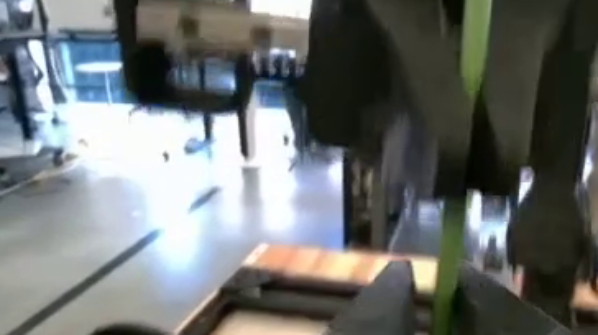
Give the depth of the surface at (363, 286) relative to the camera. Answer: Depth: 63.8 cm.
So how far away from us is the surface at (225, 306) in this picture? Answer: Looks like 62.6 cm.
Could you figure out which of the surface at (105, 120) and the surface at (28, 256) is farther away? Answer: The surface at (105, 120) lies farther out.
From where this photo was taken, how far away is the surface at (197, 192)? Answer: I'd estimate 334.8 cm.
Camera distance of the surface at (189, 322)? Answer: That's 58.7 cm.
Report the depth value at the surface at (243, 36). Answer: I'd say 16.3 cm.
